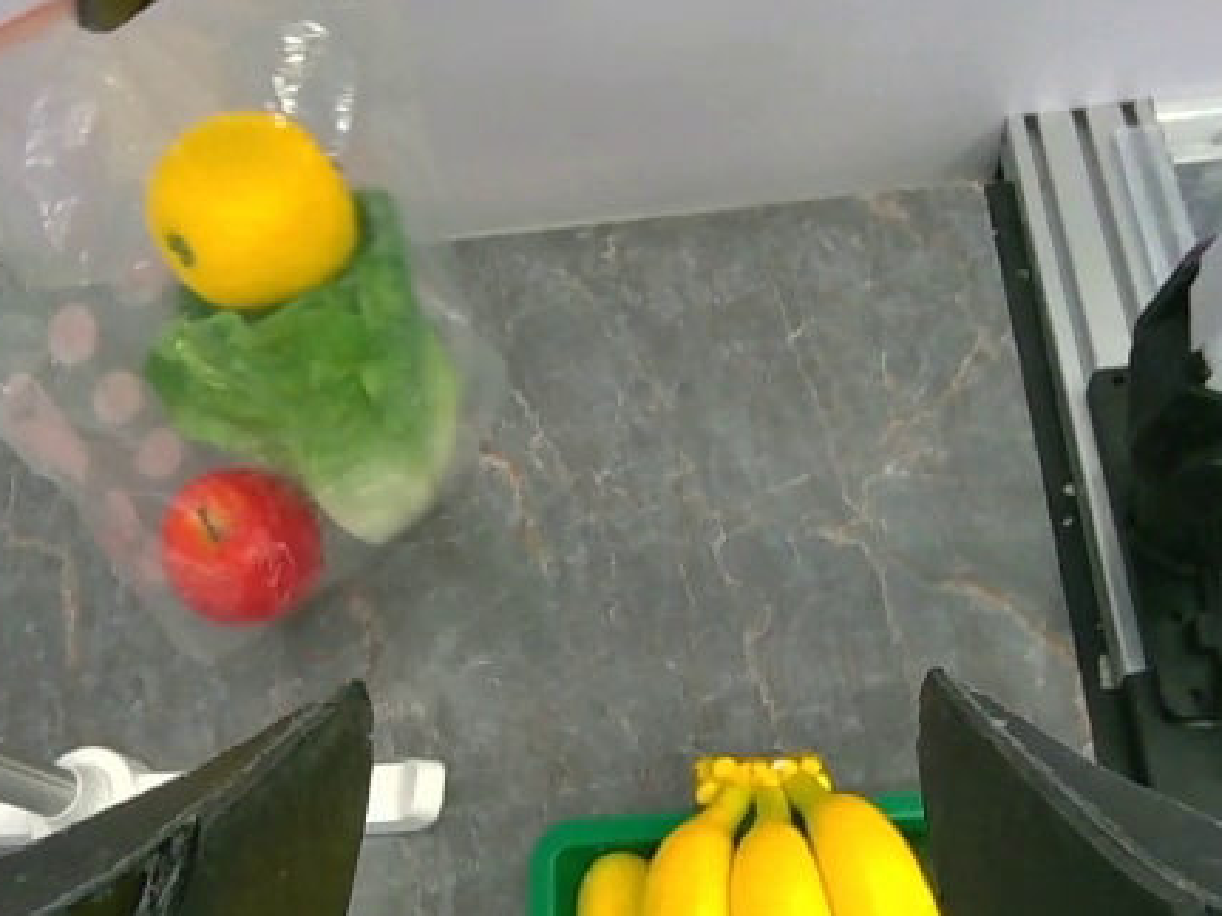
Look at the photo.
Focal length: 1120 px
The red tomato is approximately 72 mm in width.
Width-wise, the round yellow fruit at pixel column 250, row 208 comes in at 75 mm.
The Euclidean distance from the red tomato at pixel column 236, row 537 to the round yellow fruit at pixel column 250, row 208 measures 166 mm.
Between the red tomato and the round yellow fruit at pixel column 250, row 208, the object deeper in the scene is the red tomato.
